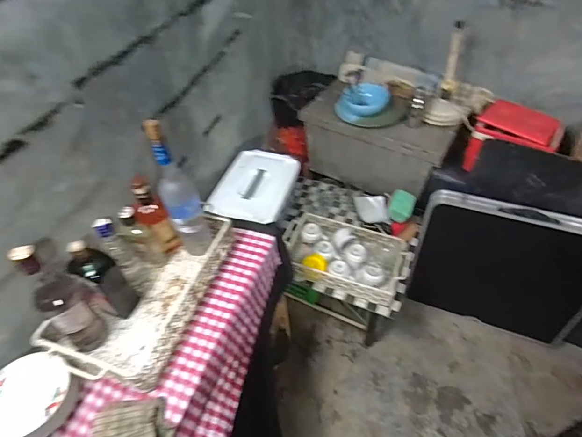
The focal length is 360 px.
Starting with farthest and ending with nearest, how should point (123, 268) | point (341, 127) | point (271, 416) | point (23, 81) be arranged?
point (341, 127) > point (271, 416) > point (123, 268) > point (23, 81)

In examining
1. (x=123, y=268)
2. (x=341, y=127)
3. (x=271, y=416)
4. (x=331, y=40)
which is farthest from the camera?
(x=331, y=40)

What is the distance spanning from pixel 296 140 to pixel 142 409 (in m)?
1.216

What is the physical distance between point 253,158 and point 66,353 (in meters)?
0.878

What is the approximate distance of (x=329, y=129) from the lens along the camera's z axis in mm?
1369

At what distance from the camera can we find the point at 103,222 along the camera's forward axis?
73.7 cm

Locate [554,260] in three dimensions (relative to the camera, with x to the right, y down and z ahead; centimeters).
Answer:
(90.6, 14.4, 123.2)

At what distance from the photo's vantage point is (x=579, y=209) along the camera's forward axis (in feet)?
3.621

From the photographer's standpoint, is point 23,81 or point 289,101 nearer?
point 23,81

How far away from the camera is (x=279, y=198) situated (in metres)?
1.227

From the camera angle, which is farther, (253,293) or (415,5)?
(415,5)

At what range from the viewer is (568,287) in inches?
48.40

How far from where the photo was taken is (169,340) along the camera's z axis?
717 mm

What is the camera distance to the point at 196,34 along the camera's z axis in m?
1.035

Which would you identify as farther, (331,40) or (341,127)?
(331,40)

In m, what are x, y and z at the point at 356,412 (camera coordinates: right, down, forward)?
(0.236, 0.701, 1.293)

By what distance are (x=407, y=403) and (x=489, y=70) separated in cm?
122.1

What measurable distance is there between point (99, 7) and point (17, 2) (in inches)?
6.88

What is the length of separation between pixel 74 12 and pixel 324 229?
37.93 inches

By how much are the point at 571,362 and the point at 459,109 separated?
3.474ft

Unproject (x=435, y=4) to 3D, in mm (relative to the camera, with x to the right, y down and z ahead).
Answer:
(485, -715, 1197)

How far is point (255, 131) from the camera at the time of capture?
1.526m

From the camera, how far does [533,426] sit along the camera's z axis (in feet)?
4.010
